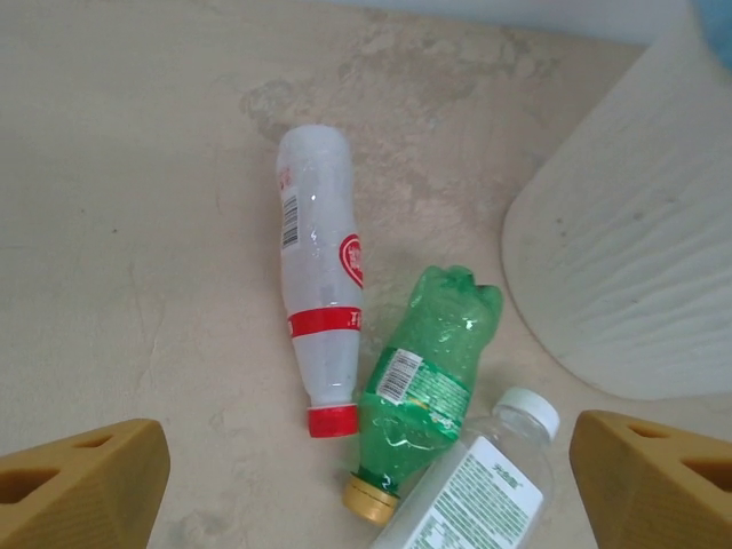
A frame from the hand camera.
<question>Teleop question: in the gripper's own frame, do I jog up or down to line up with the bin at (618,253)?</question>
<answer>down</answer>
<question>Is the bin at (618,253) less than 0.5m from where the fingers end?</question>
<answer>yes</answer>
